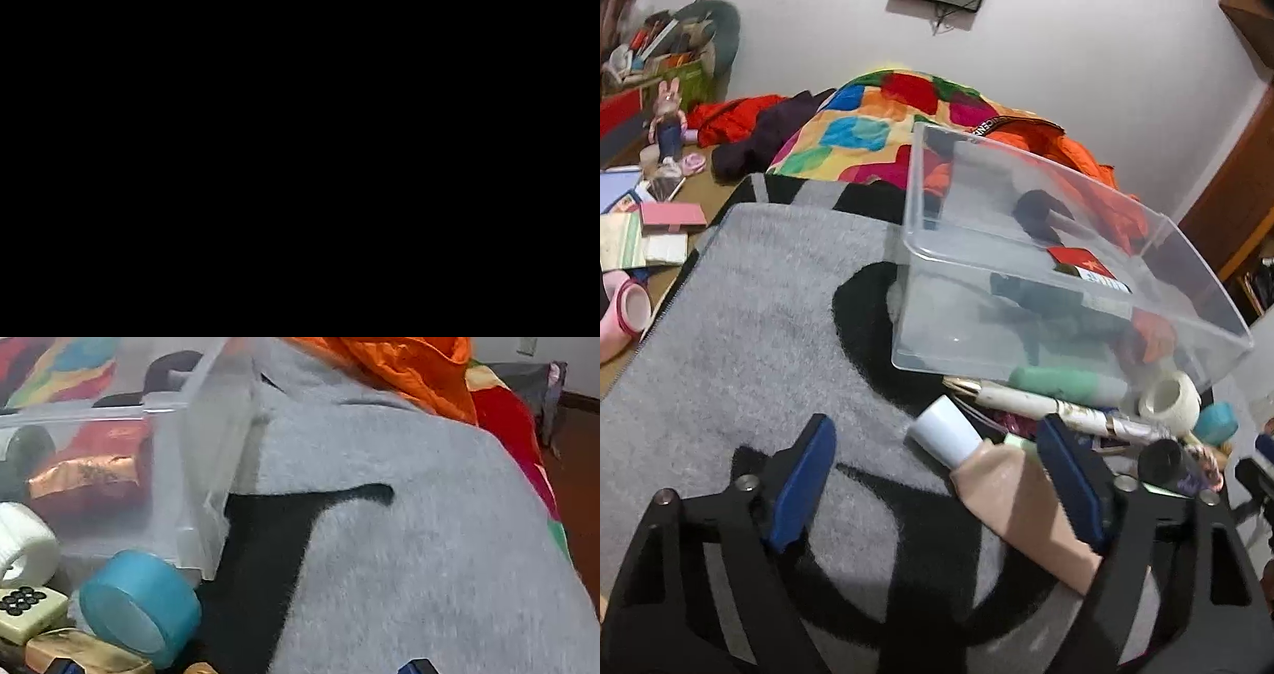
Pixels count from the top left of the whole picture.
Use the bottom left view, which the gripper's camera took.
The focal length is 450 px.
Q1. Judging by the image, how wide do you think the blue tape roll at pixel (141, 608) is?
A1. Approximately 3.8 centimeters.

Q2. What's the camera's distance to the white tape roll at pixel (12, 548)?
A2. Approximately 15.6 centimeters.

